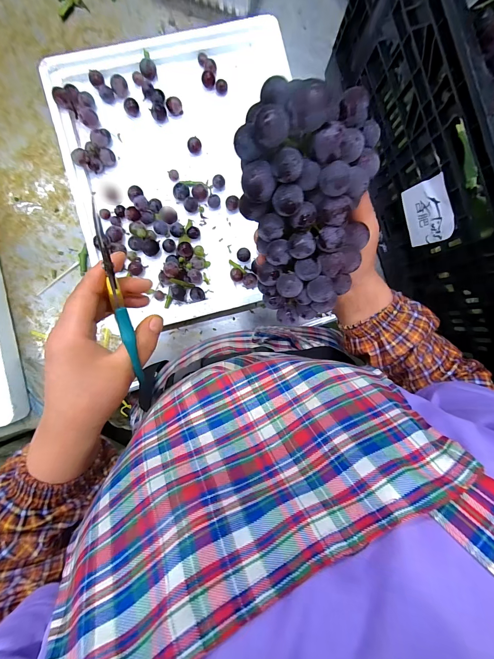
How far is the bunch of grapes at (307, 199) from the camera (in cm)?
24.2
